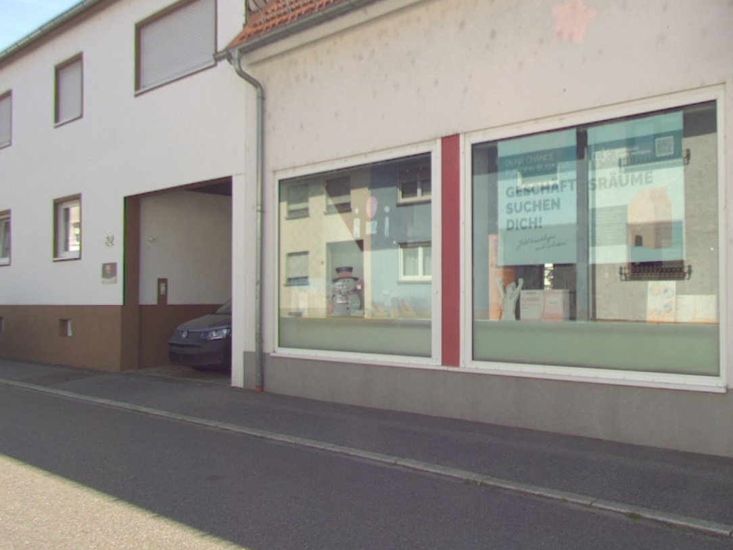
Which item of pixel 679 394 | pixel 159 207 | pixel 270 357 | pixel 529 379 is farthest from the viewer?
pixel 159 207

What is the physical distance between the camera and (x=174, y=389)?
37.5 ft

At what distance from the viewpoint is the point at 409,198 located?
12488 millimetres

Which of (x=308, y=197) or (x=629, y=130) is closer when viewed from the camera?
(x=629, y=130)

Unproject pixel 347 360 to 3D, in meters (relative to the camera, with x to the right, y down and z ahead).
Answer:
(-0.25, 1.13, 9.28)

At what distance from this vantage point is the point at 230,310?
1372 centimetres

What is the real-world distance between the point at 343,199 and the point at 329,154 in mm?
1954

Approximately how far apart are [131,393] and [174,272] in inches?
149

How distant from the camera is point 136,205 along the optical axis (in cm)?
1397

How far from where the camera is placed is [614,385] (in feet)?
21.2

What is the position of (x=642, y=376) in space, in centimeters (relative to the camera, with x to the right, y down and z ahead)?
(269, 96, 636)

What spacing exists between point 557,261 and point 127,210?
31.5 ft

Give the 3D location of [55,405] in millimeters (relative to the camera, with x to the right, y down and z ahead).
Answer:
(-4704, 1935, 10744)

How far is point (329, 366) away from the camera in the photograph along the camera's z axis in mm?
9424

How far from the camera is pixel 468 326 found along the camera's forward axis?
785 cm

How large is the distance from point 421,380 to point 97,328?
343 inches

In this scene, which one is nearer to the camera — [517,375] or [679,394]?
[679,394]

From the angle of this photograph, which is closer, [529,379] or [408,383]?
[529,379]

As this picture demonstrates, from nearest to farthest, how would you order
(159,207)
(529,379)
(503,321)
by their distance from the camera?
(529,379), (503,321), (159,207)

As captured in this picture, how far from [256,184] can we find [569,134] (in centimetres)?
539

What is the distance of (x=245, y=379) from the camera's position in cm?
1079

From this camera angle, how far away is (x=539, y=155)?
7277 mm

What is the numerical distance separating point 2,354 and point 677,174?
56.2 ft
